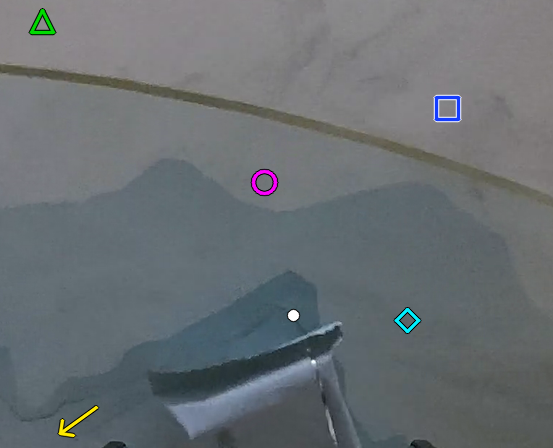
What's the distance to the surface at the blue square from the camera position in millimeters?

191 mm

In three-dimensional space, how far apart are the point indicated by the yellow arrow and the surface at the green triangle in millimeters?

161 mm

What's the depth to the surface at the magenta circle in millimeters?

185 mm

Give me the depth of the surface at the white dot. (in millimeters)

178 mm

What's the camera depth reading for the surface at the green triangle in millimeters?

197 mm

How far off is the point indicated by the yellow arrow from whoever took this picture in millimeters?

170 mm

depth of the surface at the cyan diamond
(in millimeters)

178 mm

